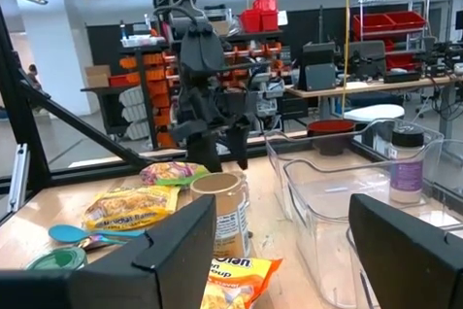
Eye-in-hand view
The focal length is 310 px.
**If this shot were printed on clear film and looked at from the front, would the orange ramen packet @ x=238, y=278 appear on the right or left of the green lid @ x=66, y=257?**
right

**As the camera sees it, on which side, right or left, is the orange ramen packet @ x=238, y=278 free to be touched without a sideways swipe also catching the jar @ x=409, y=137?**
left

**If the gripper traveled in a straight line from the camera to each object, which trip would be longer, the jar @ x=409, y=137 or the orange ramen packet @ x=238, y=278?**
the jar

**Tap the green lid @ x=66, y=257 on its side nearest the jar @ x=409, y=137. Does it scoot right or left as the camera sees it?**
left

